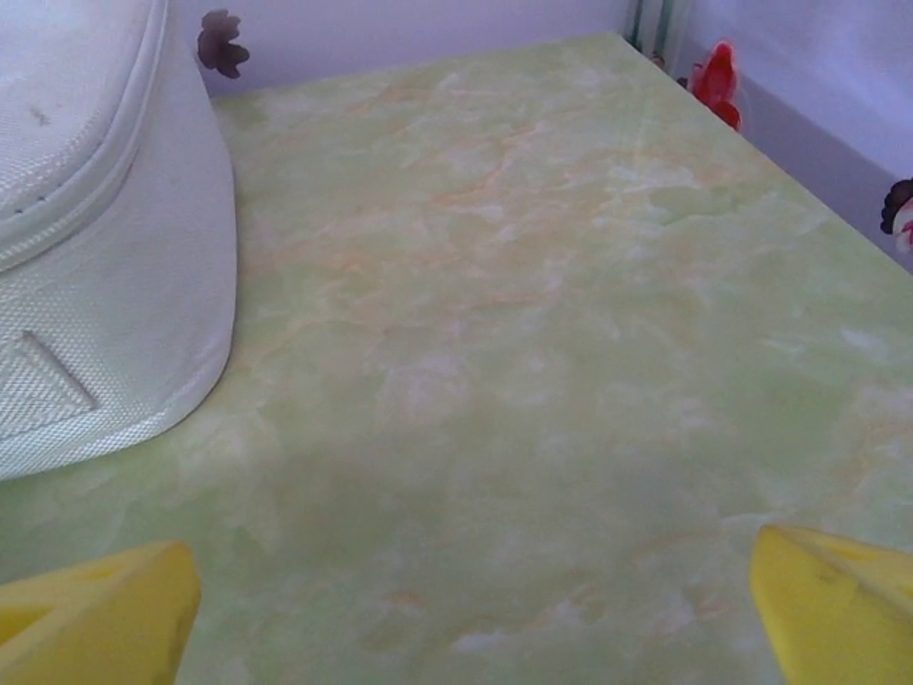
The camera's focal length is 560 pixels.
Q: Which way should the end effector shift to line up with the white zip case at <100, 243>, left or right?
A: left
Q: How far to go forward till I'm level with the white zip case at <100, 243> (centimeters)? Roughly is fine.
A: 7 cm
